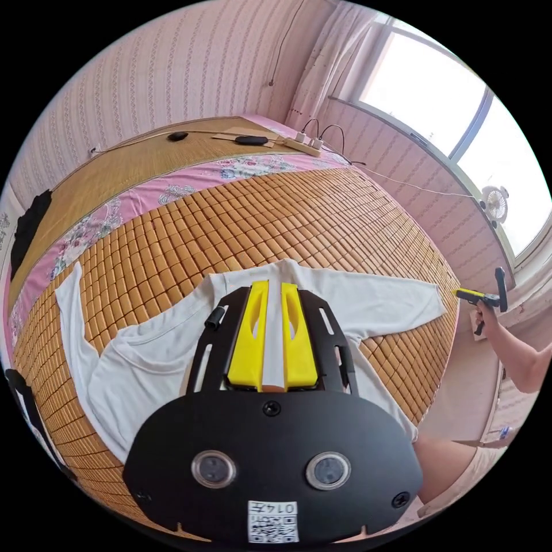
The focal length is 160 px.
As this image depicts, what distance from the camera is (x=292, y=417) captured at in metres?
0.04

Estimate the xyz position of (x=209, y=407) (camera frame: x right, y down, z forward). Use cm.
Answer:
(-2.4, 4.4, 4.4)

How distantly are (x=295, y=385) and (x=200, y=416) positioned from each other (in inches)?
1.53

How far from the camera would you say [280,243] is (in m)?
0.35

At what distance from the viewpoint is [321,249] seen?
0.38m

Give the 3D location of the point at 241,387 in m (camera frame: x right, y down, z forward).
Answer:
(-0.015, 0.045, 0.059)

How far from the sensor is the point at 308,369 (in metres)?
0.06

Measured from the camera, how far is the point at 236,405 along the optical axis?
0.151 ft

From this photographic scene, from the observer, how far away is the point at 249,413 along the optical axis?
0.04 meters

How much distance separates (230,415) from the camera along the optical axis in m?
0.04

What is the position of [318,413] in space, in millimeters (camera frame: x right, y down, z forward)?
(14, 45, 44)

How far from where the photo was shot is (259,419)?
0.04m

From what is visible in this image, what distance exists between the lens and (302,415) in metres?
0.04
